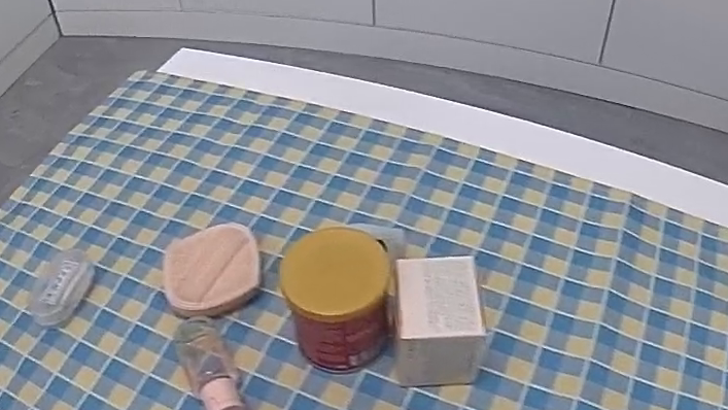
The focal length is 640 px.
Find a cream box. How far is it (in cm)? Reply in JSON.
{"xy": [442, 318], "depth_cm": 31.5}
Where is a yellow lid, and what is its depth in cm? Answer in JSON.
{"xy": [339, 296], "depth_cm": 31.2}
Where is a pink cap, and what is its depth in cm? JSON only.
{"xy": [222, 408], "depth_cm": 31.8}
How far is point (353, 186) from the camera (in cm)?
43.9
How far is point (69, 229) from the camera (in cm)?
42.0
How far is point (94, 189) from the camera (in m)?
0.44
